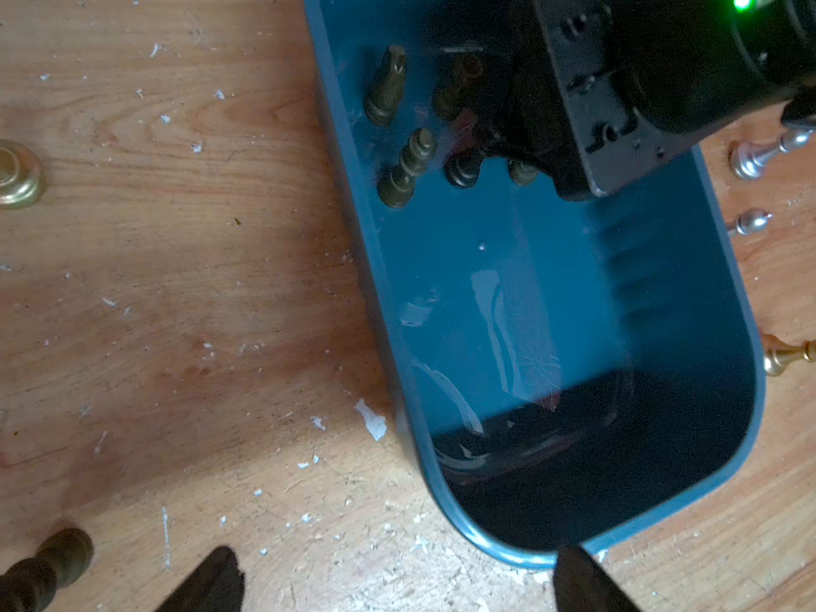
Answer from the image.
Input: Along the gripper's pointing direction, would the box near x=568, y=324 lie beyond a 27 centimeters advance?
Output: no
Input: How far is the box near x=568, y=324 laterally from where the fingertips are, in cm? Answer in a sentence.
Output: In the left-right direction, the box near x=568, y=324 is displaced from the claw by 9.7 centimeters to the right.
